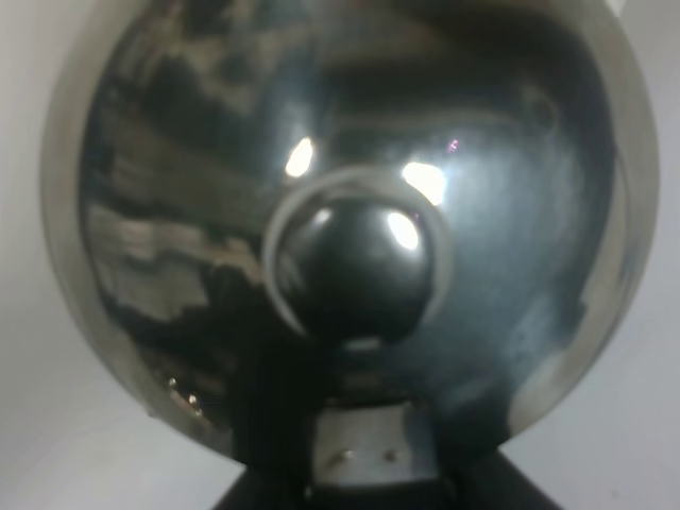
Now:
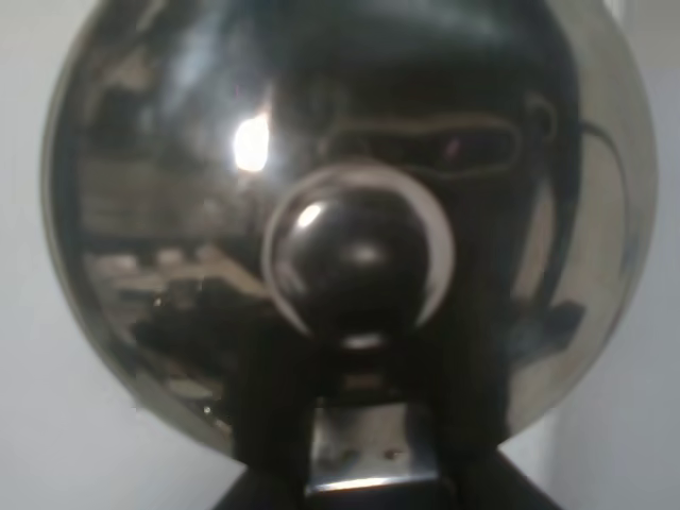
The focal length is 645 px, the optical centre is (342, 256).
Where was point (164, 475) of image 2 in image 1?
out of view
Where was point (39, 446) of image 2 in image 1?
out of view
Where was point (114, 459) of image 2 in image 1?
out of view
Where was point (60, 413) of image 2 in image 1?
out of view
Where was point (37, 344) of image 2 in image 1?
out of view
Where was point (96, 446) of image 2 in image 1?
out of view
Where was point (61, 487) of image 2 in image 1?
out of view
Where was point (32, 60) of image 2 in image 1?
out of view
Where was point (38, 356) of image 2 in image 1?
out of view
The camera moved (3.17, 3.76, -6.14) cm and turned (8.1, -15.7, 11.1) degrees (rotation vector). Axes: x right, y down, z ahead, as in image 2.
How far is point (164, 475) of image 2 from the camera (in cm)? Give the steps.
Same point in image 1: out of view, so can't triangulate
Estimated depth ≈ 29.2 cm
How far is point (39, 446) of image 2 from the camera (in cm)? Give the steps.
Same point in image 1: out of view, so can't triangulate
Estimated depth ≈ 25.7 cm
